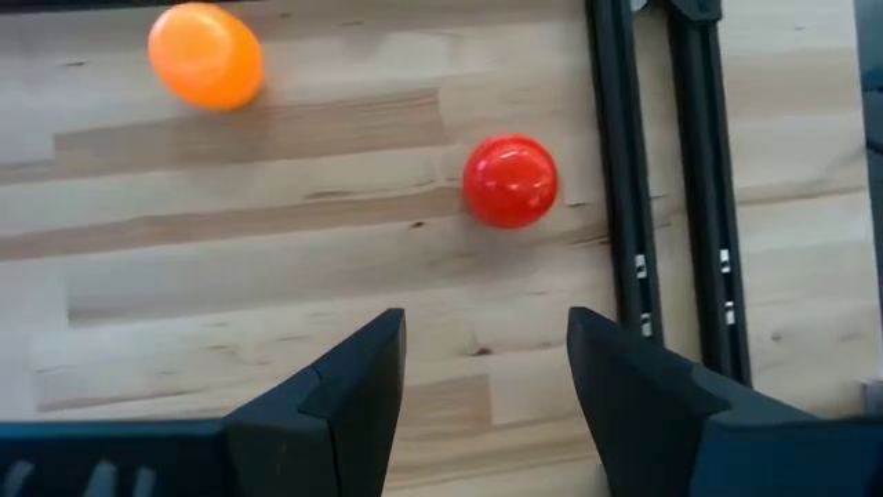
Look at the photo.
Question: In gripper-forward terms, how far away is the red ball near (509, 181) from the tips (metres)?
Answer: 0.149 metres

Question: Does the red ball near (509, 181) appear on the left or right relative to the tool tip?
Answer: Right

